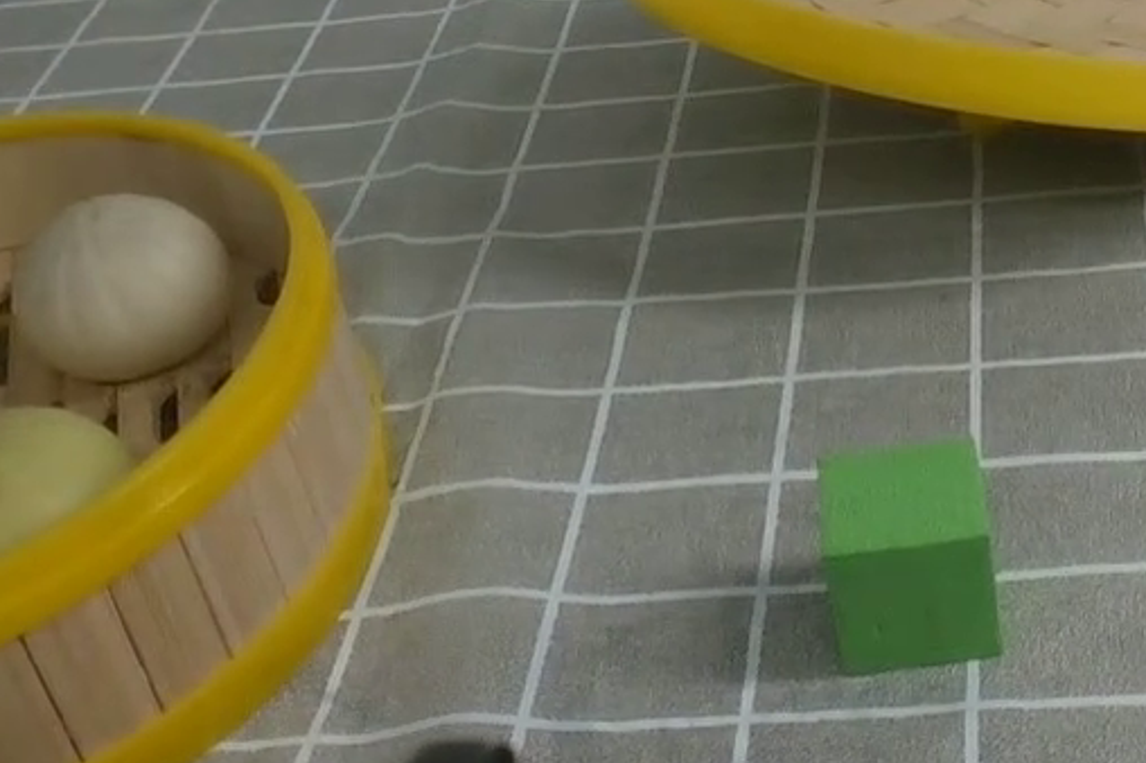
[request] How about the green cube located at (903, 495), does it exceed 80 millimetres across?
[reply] no
